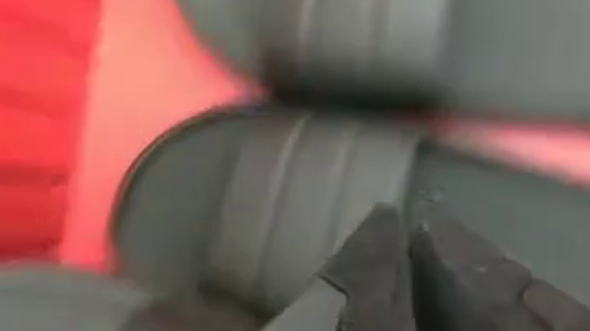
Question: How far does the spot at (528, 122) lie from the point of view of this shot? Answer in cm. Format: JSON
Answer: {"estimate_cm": 25.3}

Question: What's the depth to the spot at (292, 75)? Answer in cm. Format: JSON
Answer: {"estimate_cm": 25.6}

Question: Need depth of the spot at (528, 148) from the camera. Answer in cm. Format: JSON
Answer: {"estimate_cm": 25.8}

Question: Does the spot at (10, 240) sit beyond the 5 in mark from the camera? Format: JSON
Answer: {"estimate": true}

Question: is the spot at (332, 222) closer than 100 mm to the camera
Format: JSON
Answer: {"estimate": false}

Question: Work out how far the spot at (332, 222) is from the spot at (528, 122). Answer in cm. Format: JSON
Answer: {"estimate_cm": 10.0}

